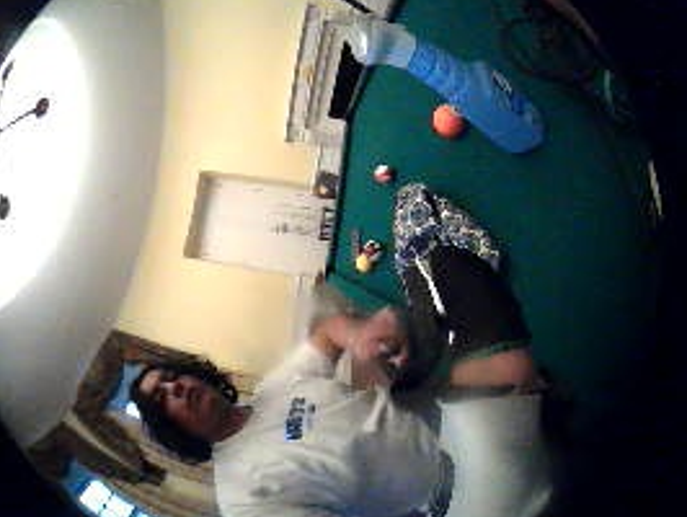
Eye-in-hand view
[request] What's the camera's distance to point (313, 355), in m?
[reply] 0.57
[request] Measure the straight-line distance from point (213, 272) to point (233, 200). Give it in m.
[reply] 1.27
[request] Which is farther away in this picture, point (246, 109) or point (424, 135)?
[reply] point (246, 109)
[request] When you look at this picture and think about how far things are from the camera, which would you say is nearer, point (213, 272) or point (362, 228)?
[reply] point (362, 228)
[request] How far into the scene is point (233, 200), counting from the camera, in m?
[reply] 2.97
[request] What's the camera depth reading for point (300, 290), in m?
[reply] 2.87
